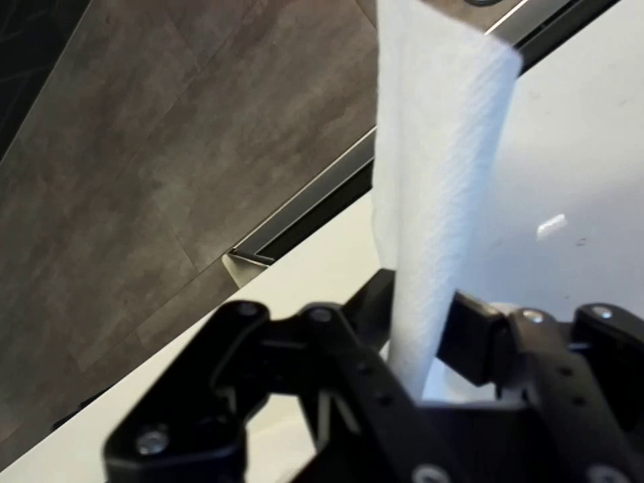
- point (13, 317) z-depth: 7 feet
